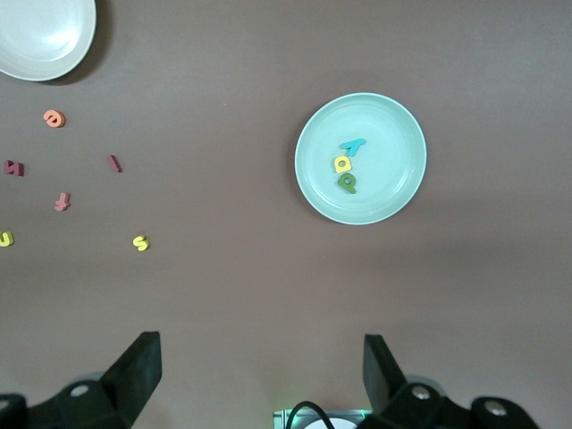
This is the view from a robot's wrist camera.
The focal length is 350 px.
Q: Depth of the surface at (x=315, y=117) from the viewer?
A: ~19.9 in
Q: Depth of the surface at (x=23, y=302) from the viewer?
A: ~24.5 in
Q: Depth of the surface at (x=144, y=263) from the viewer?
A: ~23.6 in
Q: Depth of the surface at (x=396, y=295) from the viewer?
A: ~23.9 in
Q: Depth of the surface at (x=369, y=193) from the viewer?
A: ~21.9 in
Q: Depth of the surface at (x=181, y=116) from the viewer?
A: ~21.0 in
